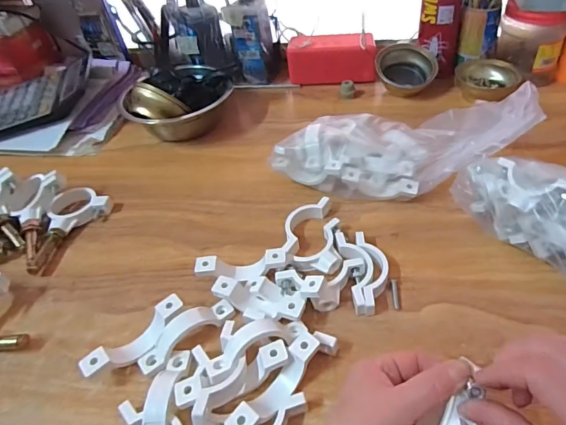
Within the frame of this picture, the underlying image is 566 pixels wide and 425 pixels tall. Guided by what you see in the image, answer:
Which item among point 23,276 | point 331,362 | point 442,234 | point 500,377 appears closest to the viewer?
point 500,377

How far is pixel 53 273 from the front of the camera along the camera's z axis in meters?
0.494

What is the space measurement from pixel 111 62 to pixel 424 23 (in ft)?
1.824

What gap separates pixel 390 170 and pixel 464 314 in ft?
0.602

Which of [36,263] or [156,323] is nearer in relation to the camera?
[156,323]

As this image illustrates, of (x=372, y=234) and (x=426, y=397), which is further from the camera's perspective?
(x=372, y=234)

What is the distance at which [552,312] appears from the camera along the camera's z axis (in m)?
0.370

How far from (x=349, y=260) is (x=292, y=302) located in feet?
0.249

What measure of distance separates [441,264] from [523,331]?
0.309 ft

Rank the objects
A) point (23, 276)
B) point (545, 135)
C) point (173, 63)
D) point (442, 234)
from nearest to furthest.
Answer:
point (442, 234) → point (23, 276) → point (545, 135) → point (173, 63)

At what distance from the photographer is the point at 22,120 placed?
66.3cm

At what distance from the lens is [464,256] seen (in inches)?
16.92

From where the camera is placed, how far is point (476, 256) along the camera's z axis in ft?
1.402

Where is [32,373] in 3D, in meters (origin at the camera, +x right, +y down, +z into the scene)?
(-0.219, 0.138, 0.418)

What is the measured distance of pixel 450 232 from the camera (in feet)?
1.473

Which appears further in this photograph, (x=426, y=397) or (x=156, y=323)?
(x=156, y=323)

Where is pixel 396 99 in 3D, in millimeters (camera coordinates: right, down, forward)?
(184, -184, 643)

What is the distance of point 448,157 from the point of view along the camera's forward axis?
46.5 cm

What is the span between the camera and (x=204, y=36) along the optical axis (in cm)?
67.1

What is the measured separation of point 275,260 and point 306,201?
0.115m

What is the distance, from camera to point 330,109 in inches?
26.01

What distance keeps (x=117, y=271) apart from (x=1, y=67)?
500 millimetres

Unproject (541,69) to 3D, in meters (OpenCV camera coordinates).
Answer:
(0.411, -0.227, 0.605)
